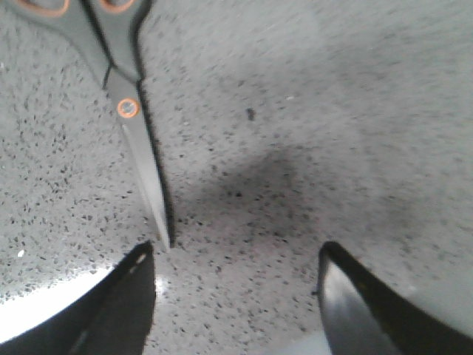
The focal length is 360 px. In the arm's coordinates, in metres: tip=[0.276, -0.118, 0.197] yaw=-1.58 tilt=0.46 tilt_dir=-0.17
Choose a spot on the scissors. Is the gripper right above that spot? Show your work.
Scissors: at (100, 27)
Spot straight below the gripper: (226, 240)
Offset right in the image ≈ -0.068 m
Offset up in the image ≈ 0.121 m
Image right, in the arm's axes = (cos(yaw), sin(yaw)) = (cos(-1.58), sin(-1.58)) = (-0.009, -1.000)
Image up, in the arm's axes = (-sin(yaw), cos(yaw)) = (1.000, -0.009)
Move = offset right × image right + offset up × image up = -0.068 × (-0.009, -1.000) + 0.121 × (1.000, -0.009) = (0.122, 0.067) m
New position = tip + move = (0.276, -0.118) + (0.122, 0.067) = (0.398, -0.051) m
Distance to move = √(0.122² + 0.067²) = 0.139 m
Lined up (within 0.02 m)? 0.139 ≥ 0.02, so no
